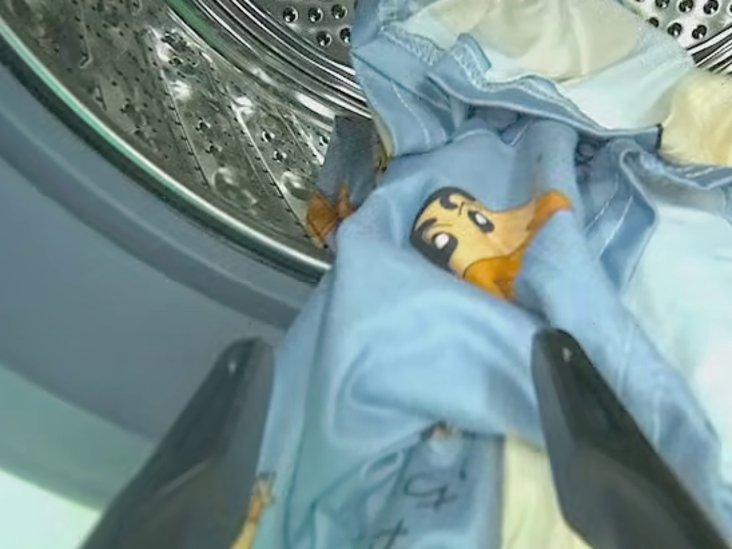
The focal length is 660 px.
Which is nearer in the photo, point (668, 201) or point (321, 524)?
point (321, 524)

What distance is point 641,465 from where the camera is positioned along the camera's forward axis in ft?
0.240

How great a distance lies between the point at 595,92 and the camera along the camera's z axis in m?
0.186

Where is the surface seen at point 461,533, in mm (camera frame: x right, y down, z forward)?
(15, 40, 104)

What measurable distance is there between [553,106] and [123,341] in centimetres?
12.6

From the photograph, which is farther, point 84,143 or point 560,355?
point 84,143

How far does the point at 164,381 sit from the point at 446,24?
0.139 metres

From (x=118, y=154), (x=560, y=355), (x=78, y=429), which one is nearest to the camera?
(x=560, y=355)

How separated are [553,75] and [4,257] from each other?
0.148 m

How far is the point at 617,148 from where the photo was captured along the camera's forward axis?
173 mm

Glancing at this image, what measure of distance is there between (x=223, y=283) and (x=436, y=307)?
0.075 meters

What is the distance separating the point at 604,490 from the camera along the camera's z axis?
75 millimetres

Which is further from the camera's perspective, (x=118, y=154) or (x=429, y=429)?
(x=118, y=154)

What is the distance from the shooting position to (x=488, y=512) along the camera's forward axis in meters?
0.106

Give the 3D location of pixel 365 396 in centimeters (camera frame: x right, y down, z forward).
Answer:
(0.0, 2.0, 11.1)

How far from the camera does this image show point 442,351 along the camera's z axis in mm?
112

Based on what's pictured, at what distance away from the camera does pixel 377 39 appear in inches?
8.38

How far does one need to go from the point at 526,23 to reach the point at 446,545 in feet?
0.520

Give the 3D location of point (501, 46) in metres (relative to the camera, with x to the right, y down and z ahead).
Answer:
(0.042, -0.070, 0.196)

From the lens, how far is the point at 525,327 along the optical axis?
0.113 meters

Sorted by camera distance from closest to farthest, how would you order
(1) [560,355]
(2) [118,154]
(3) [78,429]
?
(1) [560,355], (3) [78,429], (2) [118,154]

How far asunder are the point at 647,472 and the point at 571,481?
0.012 meters

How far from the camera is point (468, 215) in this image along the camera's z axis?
14.7 cm
